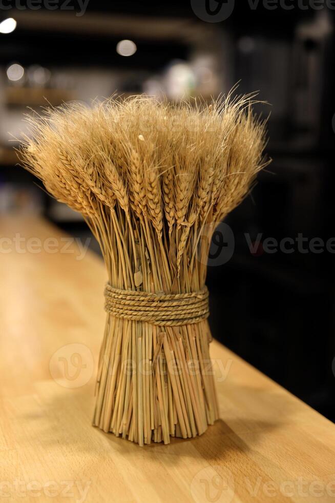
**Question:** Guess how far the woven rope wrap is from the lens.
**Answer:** about 82.7 centimeters

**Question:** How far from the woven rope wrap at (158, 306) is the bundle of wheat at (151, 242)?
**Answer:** about 6.6 centimeters

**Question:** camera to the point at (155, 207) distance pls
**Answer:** about 78.6 centimeters

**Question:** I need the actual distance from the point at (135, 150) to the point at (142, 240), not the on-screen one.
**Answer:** about 10.2 centimeters

